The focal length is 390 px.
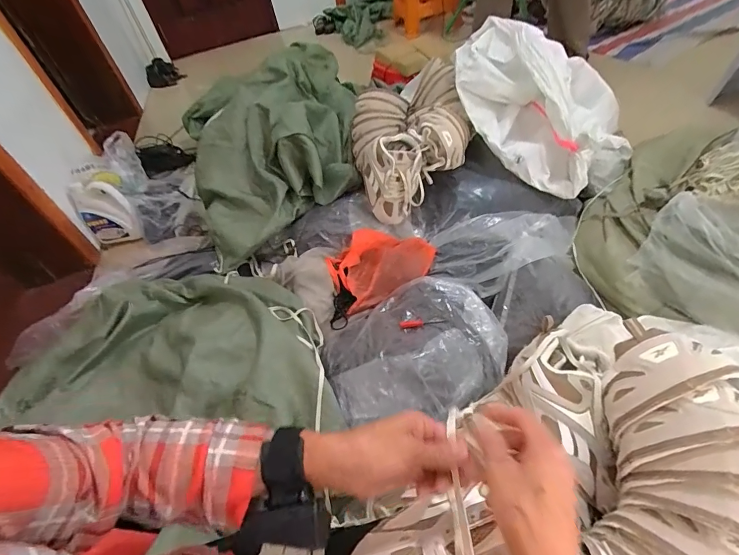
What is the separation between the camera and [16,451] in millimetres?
238

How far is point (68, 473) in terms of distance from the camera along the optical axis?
268 mm

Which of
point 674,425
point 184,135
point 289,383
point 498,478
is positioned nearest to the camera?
point 498,478

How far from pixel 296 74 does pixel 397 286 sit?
32.07 inches

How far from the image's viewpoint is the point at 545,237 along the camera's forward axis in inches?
39.49

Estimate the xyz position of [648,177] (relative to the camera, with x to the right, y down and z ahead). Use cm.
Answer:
(75.3, -26.9, 104.4)

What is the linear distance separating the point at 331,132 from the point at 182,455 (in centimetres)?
118.4

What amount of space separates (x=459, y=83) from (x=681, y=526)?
39.85 inches

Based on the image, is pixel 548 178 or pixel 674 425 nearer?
pixel 674 425

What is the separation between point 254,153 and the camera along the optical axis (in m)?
1.129

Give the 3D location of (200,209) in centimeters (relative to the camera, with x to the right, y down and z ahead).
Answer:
(-62.6, -25.2, 143.3)

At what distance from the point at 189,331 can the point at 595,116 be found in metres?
1.211

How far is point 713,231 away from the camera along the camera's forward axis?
797 millimetres

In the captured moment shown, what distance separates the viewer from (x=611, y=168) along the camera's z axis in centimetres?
111.6

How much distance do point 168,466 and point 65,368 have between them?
0.701 meters

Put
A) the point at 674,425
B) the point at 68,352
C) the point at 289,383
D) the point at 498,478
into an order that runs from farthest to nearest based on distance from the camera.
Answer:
the point at 68,352
the point at 289,383
the point at 674,425
the point at 498,478

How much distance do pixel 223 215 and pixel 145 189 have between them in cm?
56.2

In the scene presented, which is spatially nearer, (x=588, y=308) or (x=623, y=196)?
(x=588, y=308)

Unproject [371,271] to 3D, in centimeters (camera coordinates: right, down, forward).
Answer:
(0.5, -1.4, 95.2)

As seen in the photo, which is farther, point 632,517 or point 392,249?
point 392,249

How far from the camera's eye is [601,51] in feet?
6.448

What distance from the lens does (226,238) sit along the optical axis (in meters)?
1.052

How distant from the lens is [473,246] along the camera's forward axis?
3.261ft
